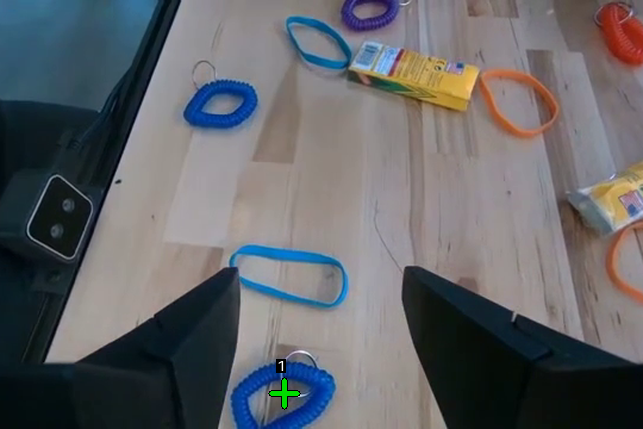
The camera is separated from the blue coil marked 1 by 21.6 centimetres.
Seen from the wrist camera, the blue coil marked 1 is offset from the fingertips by 1.5 centimetres left.
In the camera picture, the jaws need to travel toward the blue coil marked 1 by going down.
